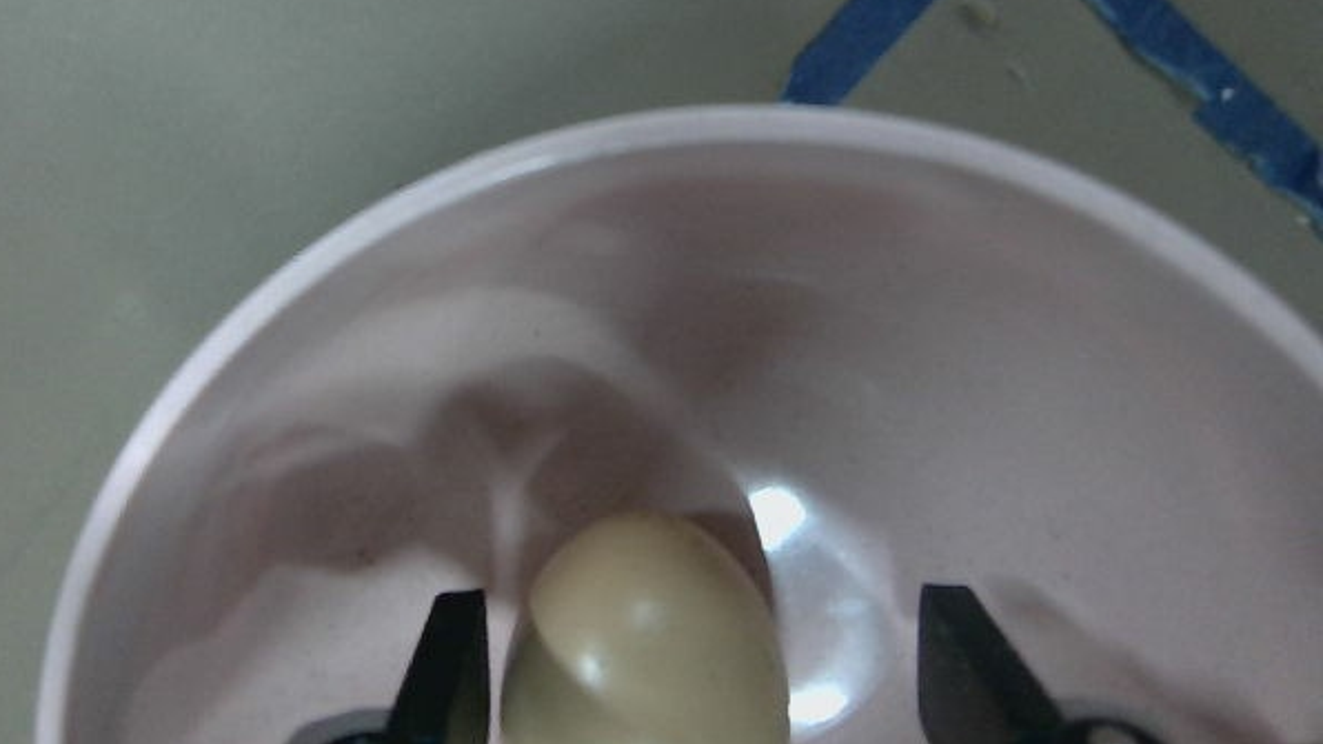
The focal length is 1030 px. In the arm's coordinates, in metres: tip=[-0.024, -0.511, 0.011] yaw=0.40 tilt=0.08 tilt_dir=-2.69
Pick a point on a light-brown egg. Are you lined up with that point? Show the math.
Light-brown egg: pixel (640, 680)
Spot straight below the gripper: (698, 641)
Error right in the picture ≈ -0.008 m
Error up in the picture ≈ 0.005 m, ignoring height (the point only appears below the landing spot because of the viewpoint)
Picture right, in the arm's axes = (cos(yaw), sin(yaw)) = (cos(0.40), sin(0.40)) = (0.921, 0.389)
Picture up, in the arm's axes = (-sin(yaw), cos(yaw)) = (-0.389, 0.921)
Move = error right × picture right + error up × picture up = -0.008 × (0.921, 0.389) + 0.005 × (-0.389, 0.921) = (-0.009, 0.001) m
New position = tip + move = (-0.024, -0.511) + (-0.009, 0.001) = (-0.033, -0.510) m
Length of the move = √((-0.009)² + 0.001²) = 0.009 m
Lined up (within 0.02 m)? 0.009 < 0.02, so yes
